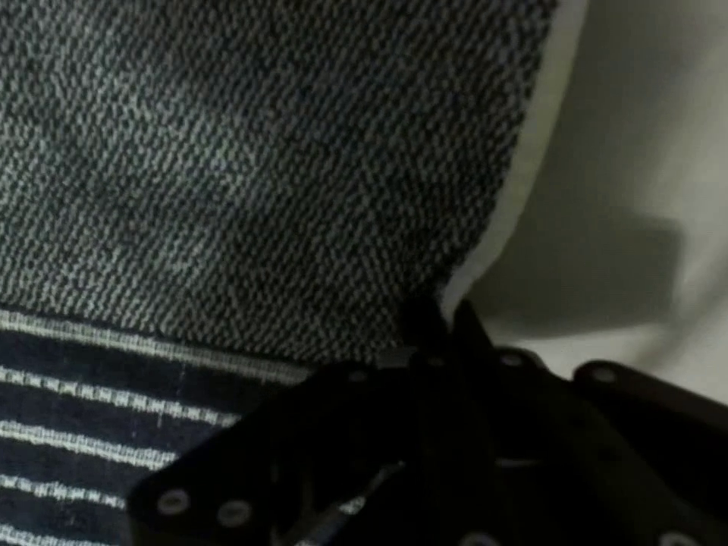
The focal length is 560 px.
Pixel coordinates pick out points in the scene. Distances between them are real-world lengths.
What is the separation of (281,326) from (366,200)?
0.047 metres

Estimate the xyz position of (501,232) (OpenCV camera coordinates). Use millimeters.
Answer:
(40, -12, 165)

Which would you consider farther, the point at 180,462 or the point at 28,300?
the point at 28,300

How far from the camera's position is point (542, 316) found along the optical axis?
0.555ft

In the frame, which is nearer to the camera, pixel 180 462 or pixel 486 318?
pixel 180 462

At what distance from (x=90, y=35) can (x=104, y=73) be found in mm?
10

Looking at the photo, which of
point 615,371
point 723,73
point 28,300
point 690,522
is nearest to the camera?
point 690,522

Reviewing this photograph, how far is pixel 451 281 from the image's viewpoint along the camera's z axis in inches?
6.46

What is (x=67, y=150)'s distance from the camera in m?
0.167

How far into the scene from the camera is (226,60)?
0.156 metres

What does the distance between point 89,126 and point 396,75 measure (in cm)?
9.2

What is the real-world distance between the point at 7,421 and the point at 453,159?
181 mm

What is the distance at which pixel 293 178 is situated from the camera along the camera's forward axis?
6.45 inches

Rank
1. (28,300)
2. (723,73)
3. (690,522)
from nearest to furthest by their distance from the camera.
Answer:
(690,522), (723,73), (28,300)

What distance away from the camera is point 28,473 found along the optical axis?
0.649 ft

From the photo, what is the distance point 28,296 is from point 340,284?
10.9cm

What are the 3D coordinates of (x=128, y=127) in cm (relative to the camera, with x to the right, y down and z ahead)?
(-7.0, -4.3, 16.3)

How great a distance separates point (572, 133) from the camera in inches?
6.17

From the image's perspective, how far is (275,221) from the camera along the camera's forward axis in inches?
6.58

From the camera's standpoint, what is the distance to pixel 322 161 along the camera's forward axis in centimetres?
16.3

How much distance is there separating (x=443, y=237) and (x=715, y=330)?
0.084 m

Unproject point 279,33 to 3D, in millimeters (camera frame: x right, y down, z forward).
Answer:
(-24, -66, 154)

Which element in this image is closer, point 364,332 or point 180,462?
point 180,462
